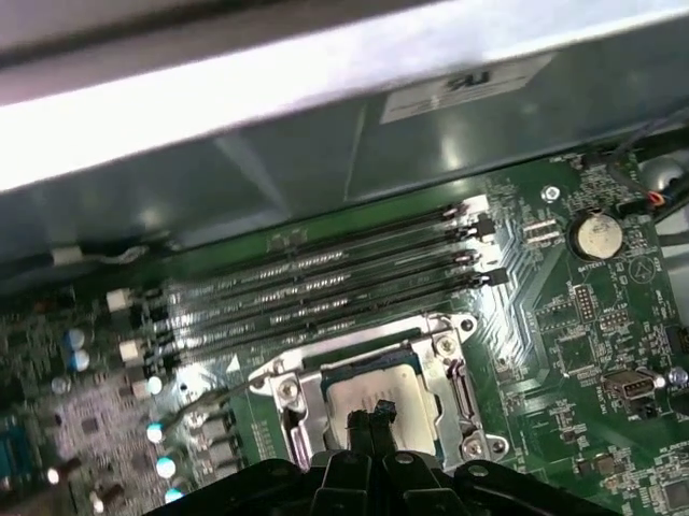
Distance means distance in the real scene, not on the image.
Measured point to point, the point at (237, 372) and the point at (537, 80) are 16 cm apart.
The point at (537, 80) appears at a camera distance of 9 cm.
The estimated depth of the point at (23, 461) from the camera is 18 cm.
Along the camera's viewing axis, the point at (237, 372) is 19 cm out.
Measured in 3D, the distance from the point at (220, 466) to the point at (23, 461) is 8 cm.
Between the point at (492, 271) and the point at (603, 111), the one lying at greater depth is the point at (492, 271).
